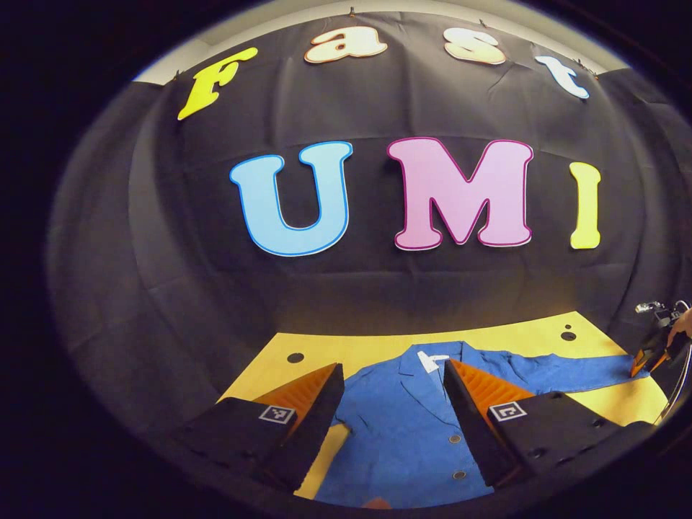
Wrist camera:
depth of the surface at (450,232): 18.1 in
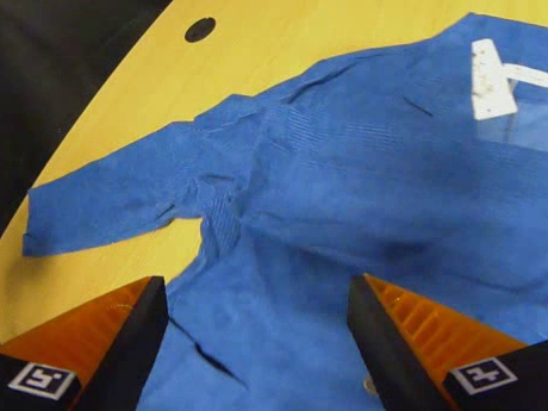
depth of the white label seen at (492,78): 11.2 in
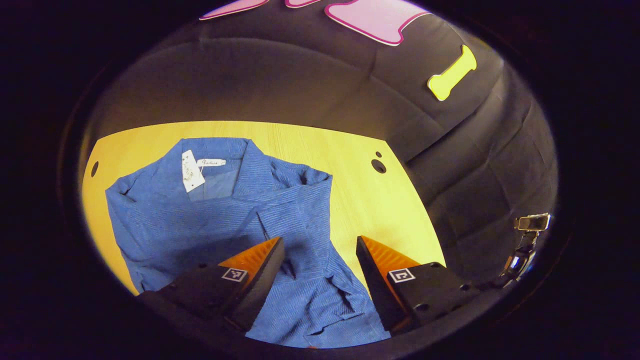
depth of the blue striped shirt seen at (209,220): 7.1 in
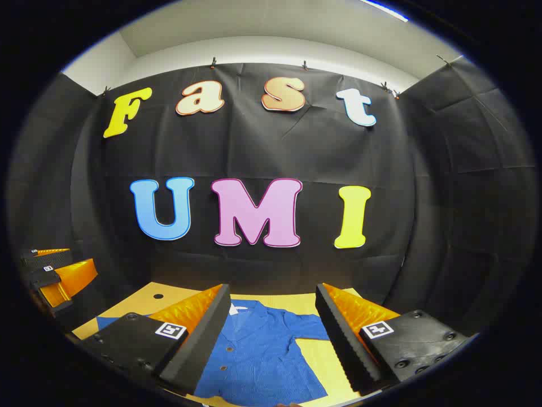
depth of the surface at (283,263): 32.1 in
